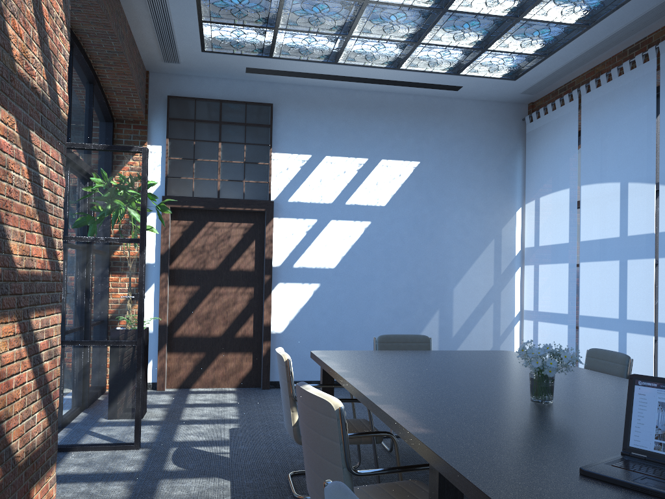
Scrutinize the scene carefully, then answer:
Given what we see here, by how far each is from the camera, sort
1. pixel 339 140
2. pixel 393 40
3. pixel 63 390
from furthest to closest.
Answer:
pixel 339 140 > pixel 393 40 > pixel 63 390

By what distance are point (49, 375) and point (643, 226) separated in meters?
5.46

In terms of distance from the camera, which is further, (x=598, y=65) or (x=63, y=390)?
(x=598, y=65)

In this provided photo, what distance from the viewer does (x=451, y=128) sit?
800cm

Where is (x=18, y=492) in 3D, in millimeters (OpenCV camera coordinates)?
(-1602, 1124, 2937)

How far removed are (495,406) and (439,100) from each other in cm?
611

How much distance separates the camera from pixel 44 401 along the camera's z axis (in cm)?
333

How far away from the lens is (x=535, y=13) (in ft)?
18.2

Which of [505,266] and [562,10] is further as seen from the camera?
[505,266]

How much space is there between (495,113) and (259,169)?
135 inches

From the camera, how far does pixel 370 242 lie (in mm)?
7770

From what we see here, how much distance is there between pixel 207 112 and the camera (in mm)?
7355

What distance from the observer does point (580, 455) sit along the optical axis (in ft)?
6.36

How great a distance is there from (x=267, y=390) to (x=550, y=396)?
4968 mm

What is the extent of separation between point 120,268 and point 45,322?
1411mm

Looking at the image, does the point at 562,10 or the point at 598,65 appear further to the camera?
the point at 598,65

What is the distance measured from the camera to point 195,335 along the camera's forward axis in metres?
7.38

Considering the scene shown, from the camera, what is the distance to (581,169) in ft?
22.4

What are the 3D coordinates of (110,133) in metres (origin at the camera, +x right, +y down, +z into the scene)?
(-2.72, -1.70, 7.06)

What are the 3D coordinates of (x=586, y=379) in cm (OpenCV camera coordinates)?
(158, 67, 358)

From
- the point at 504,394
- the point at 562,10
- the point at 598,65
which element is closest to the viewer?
the point at 504,394

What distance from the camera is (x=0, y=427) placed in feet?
8.80

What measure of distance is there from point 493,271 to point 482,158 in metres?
1.60
